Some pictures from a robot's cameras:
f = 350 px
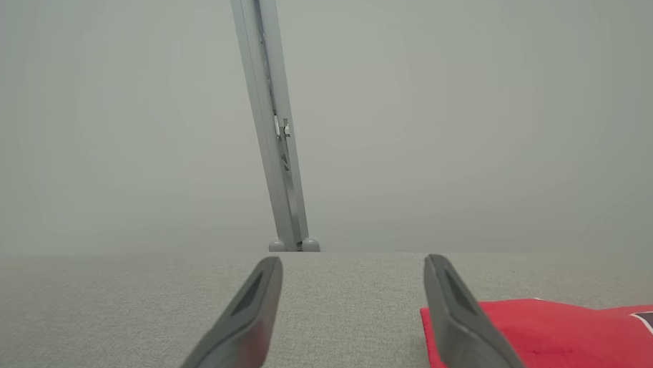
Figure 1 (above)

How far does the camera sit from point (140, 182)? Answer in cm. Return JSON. {"estimate_cm": 83.6}
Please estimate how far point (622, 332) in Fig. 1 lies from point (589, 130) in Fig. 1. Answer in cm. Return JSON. {"estimate_cm": 52.0}
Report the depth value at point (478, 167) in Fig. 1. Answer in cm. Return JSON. {"estimate_cm": 67.0}
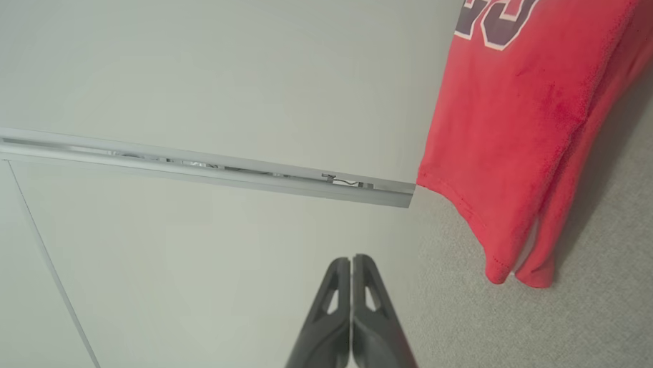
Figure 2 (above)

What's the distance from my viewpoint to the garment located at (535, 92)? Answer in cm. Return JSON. {"estimate_cm": 21.3}
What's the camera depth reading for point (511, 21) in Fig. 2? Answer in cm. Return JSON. {"estimate_cm": 24.6}
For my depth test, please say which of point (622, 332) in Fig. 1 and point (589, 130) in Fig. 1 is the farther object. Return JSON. {"estimate": "point (589, 130) in Fig. 1"}
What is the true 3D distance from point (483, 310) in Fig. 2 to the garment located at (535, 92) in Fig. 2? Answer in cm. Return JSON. {"estimate_cm": 16.8}
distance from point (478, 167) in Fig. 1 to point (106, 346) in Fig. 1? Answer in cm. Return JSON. {"estimate_cm": 63.3}
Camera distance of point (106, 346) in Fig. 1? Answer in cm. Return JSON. {"estimate_cm": 32.7}
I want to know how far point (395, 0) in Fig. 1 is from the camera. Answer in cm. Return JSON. {"estimate_cm": 62.4}
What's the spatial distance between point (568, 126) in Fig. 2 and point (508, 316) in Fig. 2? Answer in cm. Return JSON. {"estimate_cm": 13.5}
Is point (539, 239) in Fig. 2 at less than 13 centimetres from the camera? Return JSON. {"estimate": false}
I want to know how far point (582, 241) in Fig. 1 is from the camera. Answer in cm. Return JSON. {"estimate_cm": 66.3}
